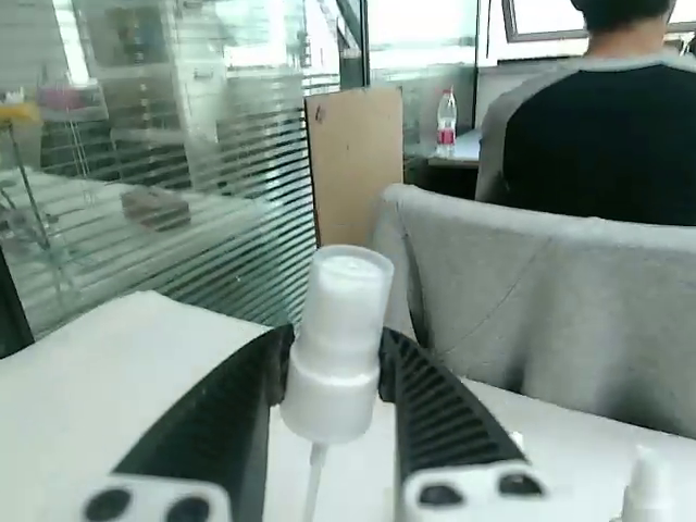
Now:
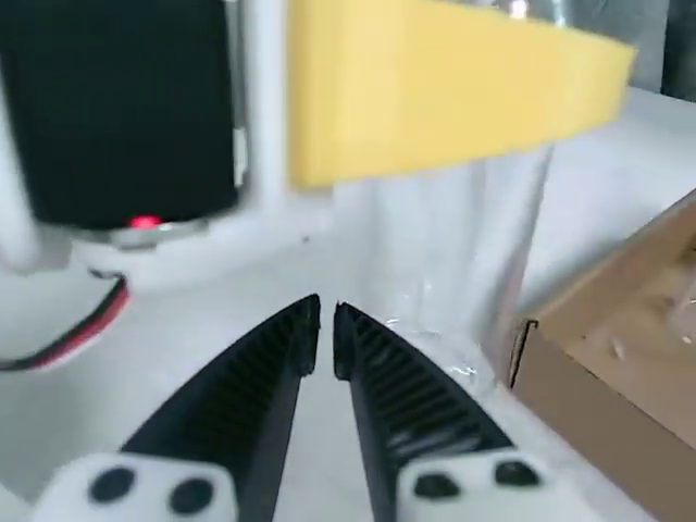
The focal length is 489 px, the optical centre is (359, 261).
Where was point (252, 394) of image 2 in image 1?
on the gripper
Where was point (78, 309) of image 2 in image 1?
out of view
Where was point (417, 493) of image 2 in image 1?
on the gripper
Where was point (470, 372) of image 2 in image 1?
out of view
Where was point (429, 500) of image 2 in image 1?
moved
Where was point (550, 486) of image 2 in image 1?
on the gripper
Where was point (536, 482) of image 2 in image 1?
on the gripper
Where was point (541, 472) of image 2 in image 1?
on the gripper
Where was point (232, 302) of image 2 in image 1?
out of view
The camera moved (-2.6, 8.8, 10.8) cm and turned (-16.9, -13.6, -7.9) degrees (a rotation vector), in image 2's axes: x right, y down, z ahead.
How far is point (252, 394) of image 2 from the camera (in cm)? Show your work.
Same point in image 1: it moves with the camera, so can't triangulate
Depth: about 10.2 cm
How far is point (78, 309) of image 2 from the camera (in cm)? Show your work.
Same point in image 1: out of view, so can't triangulate
Depth: about 31.0 cm
